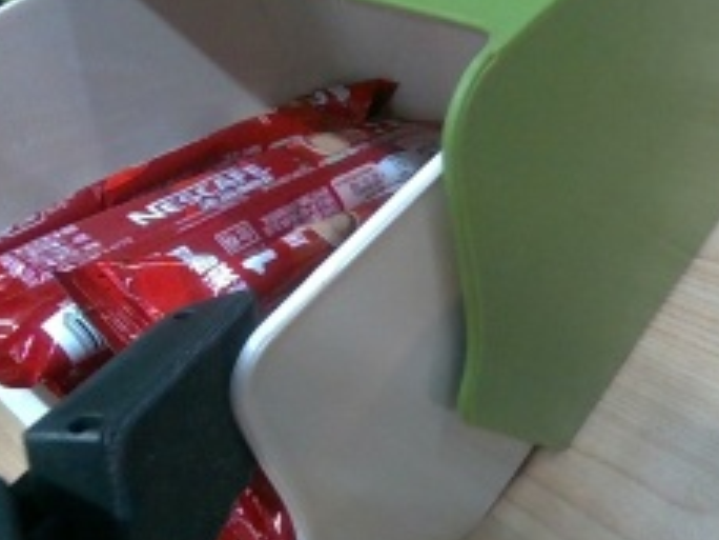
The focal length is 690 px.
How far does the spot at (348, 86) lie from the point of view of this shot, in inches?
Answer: 8.4 inches.
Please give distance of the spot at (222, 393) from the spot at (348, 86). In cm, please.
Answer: 14.6 centimetres.
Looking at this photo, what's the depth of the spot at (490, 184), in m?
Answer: 0.102 metres.
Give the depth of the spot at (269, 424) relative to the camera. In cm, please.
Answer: 8.9 centimetres.
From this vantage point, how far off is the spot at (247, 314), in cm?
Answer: 9.1 centimetres.
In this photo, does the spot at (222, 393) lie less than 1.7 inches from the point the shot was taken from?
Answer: No.
